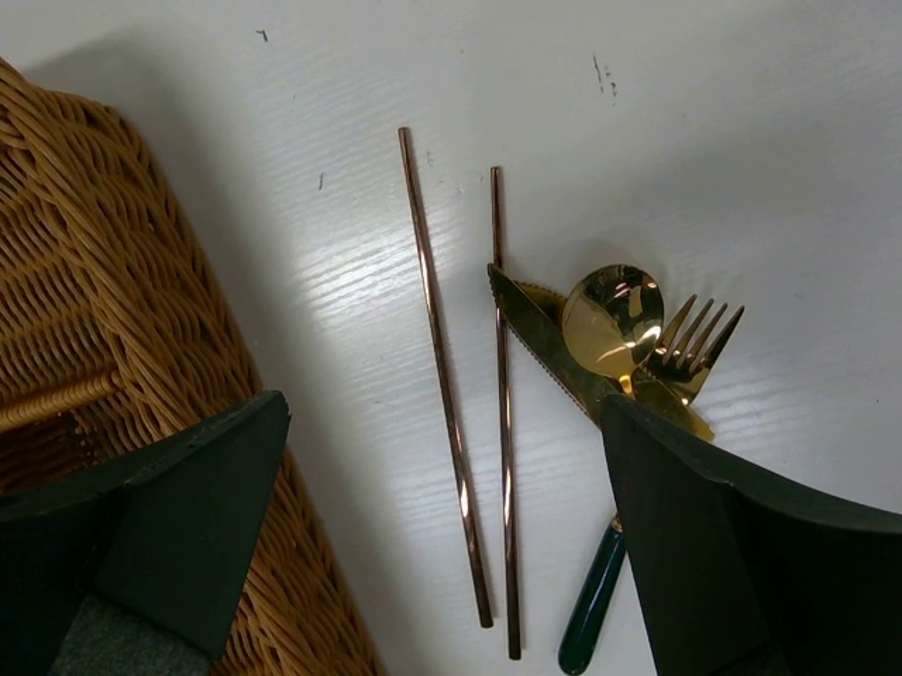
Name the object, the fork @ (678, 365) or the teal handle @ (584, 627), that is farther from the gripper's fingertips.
the teal handle
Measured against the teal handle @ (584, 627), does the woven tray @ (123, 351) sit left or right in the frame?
left
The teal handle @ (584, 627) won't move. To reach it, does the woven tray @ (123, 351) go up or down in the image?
down
